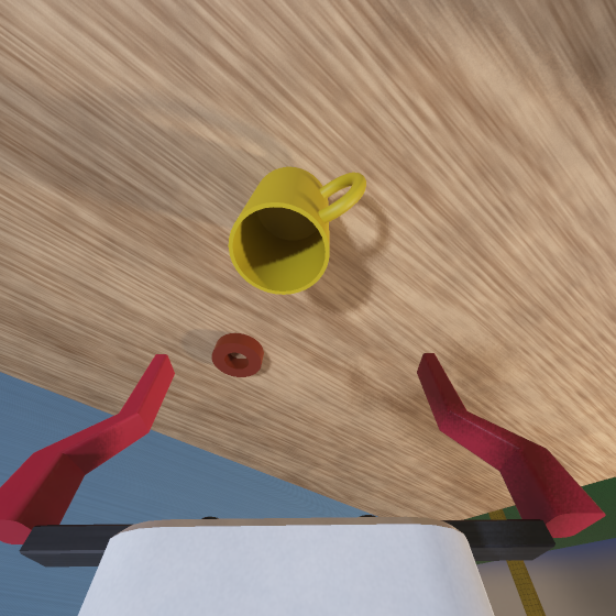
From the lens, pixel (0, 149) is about 26.7 cm away.
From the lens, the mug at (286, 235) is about 30.0 cm away.
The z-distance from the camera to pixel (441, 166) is 25.9 cm.
